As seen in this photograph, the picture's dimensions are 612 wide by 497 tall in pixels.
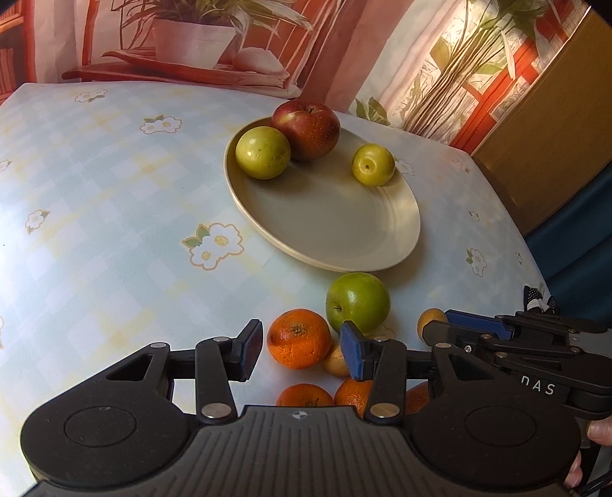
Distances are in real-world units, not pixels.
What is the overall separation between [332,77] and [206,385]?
0.54m

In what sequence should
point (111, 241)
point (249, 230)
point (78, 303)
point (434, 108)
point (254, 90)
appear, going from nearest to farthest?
1. point (78, 303)
2. point (111, 241)
3. point (249, 230)
4. point (254, 90)
5. point (434, 108)

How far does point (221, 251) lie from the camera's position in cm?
20.9

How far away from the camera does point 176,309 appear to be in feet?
0.57

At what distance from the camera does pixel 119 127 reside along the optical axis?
237mm

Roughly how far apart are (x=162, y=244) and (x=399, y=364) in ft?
0.59

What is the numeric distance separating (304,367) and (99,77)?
1.878 ft

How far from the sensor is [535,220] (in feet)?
2.12

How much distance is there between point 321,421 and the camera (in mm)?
57

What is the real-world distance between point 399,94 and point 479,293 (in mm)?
435

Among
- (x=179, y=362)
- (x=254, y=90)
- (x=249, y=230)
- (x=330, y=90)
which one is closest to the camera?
(x=179, y=362)

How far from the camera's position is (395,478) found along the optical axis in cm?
3.9

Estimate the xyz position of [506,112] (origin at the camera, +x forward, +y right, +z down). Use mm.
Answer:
(518, 525, -372)

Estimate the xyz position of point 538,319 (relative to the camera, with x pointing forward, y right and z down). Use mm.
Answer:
(165, 188, 48)

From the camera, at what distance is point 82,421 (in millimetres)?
44

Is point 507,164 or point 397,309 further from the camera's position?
point 507,164

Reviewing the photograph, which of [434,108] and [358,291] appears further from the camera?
[434,108]

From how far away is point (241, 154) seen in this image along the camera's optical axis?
0.22m

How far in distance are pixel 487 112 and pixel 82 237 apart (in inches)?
31.49

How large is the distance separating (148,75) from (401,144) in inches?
17.85

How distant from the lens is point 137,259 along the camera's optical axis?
0.18 meters

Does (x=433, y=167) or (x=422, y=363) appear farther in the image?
(x=433, y=167)

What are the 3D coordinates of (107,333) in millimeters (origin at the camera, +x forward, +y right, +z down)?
(149, -124, 48)
